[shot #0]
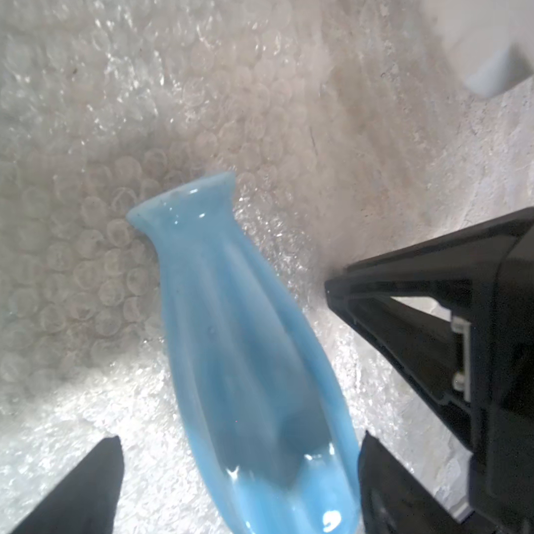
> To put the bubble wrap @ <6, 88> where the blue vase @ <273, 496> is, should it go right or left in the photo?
Right.
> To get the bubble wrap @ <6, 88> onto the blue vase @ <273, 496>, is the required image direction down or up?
Down.
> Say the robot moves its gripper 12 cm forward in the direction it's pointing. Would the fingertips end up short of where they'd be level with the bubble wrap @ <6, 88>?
No.
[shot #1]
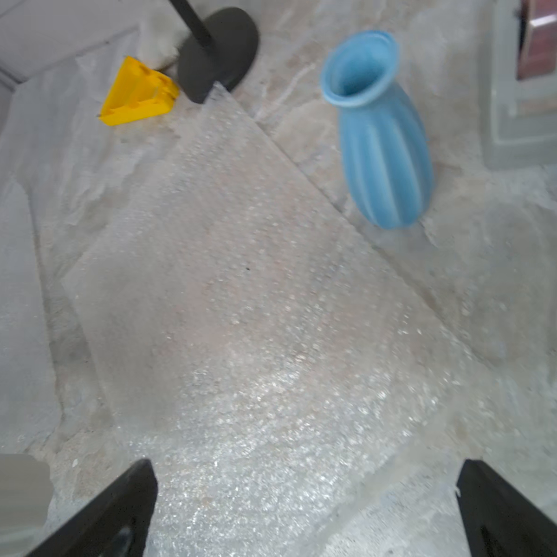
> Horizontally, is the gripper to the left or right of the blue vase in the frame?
Left.
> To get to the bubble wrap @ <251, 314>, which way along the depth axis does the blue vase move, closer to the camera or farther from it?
Farther.
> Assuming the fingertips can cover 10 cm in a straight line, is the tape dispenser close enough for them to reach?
No.
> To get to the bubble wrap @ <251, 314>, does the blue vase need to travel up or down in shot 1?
Down.
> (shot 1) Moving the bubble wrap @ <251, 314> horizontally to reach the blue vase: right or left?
Right.
